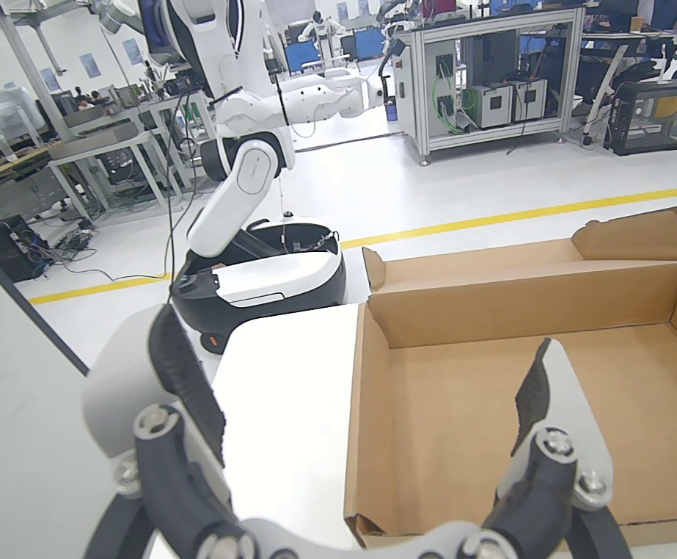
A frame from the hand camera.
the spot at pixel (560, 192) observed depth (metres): 2.22
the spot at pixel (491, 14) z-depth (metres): 2.95
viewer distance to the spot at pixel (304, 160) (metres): 3.68
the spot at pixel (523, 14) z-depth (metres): 2.60
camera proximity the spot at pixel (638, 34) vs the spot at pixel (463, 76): spot at pixel (638, 34)
